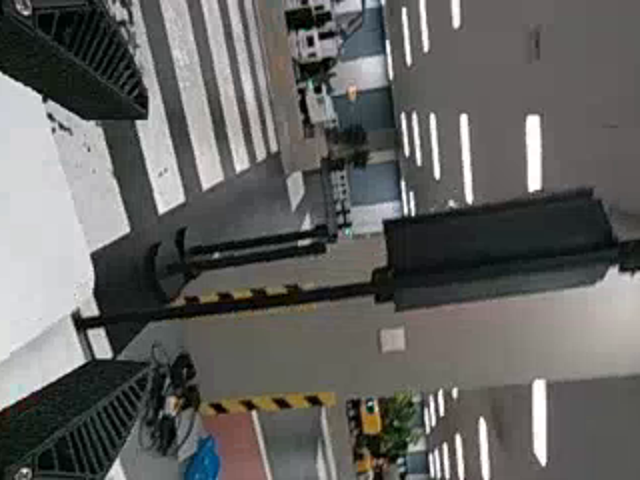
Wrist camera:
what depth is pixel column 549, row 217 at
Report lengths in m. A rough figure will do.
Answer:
It's roughly 1.44 m from the lens.
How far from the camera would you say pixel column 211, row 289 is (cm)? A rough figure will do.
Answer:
Depth: 244 cm.
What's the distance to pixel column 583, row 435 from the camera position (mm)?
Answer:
Roughly 3716 mm from the viewpoint.
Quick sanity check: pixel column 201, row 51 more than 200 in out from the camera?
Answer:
no
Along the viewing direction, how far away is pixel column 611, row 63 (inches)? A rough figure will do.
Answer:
That's 103 in.
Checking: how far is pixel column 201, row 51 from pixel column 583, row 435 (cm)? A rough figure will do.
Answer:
Straight line: 450 cm.
